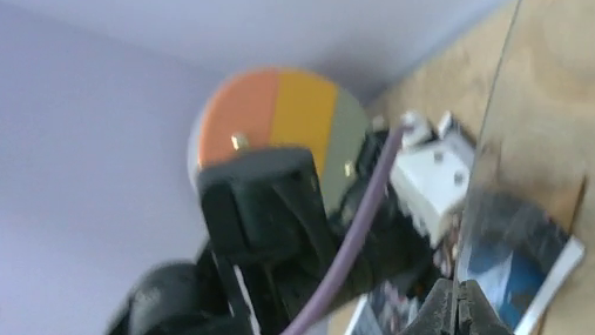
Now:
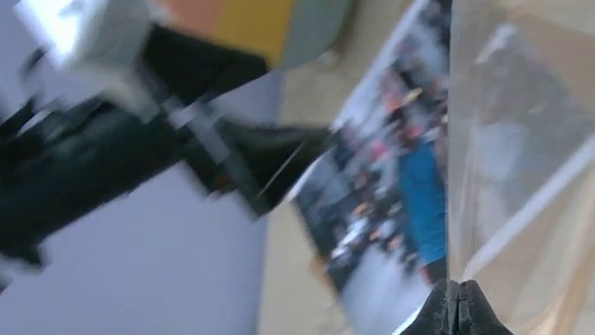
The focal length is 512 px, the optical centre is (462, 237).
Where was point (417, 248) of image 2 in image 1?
out of view
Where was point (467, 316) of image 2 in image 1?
on the gripper
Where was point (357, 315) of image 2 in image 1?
out of view
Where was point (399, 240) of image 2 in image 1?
out of view
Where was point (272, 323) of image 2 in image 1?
out of view
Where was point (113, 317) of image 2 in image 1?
out of view
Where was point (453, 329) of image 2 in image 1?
on the gripper
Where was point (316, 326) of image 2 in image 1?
out of view
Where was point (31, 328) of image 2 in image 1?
out of view
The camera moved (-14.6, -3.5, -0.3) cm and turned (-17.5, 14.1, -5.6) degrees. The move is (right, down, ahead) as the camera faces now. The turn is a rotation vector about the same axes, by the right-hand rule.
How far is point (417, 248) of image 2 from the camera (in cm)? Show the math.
In image 1: out of view, so can't triangulate
Depth ≈ 59.1 cm
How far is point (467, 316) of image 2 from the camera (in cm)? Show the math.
In image 1: it moves with the camera, so can't triangulate
Depth ≈ 11.1 cm
